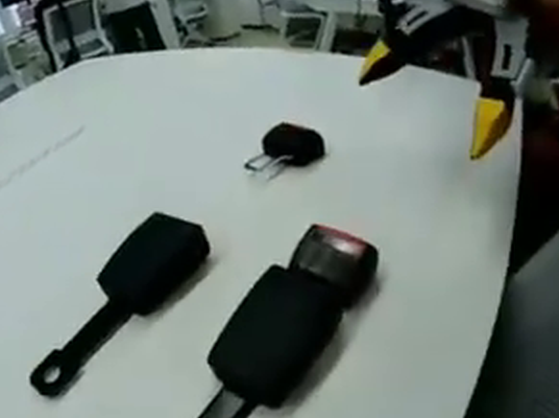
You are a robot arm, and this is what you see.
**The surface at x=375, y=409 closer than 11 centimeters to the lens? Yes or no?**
no

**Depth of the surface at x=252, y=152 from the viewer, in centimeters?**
41.9 centimeters

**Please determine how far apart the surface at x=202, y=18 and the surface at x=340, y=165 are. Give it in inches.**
166.2 inches

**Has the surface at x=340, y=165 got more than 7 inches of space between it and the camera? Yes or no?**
yes

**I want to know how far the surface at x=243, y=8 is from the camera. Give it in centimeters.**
397.7 centimeters

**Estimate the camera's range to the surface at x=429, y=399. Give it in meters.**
0.193 meters

